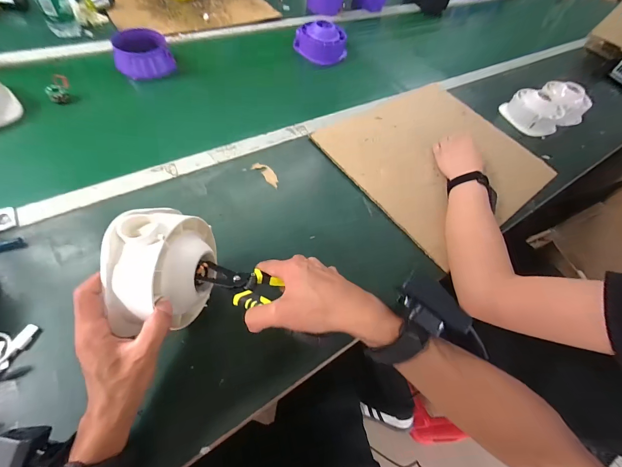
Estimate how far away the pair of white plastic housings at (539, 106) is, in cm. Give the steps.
Edges: (508, 122), (586, 92)
Physical span ≈ 21.0 cm
Span in the image = √((586 - 508)² + (122 - 92)²) = 84 px
Focal length ≈ 280 px
Distance = focal length · physical span / span in the image = 280 · 21.0 / 84 = 70.0 cm
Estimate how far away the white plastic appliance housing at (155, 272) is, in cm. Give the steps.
Edges: (135, 209), (135, 336)
Physical span ≈ 14.2 cm
Span in the image = 336 - 209 = 127 px
Distance = focal length · physical span / span in the image = 280 · 14.2 / 127 = 31.3 cm
